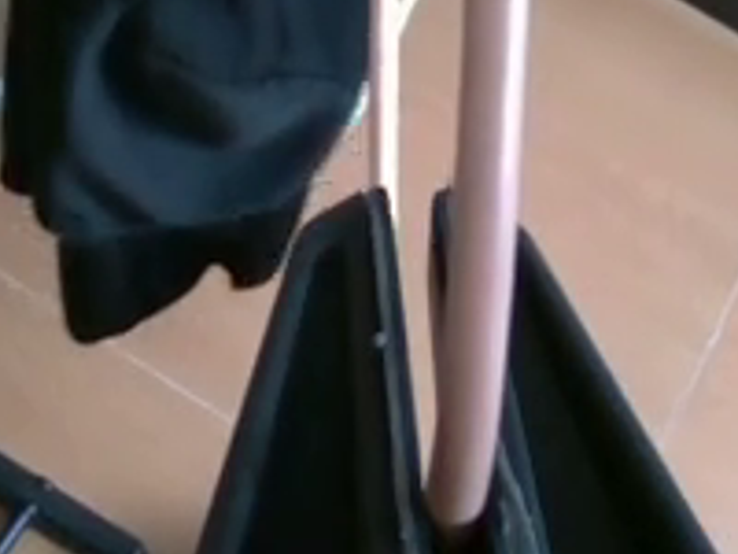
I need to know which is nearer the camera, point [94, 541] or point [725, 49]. point [94, 541]
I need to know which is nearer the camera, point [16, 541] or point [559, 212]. point [16, 541]
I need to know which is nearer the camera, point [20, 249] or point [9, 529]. point [9, 529]
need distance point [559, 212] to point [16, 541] ~2.4 ft
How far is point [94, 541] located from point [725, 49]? ~3.4 ft
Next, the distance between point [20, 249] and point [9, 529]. ~1.1 ft
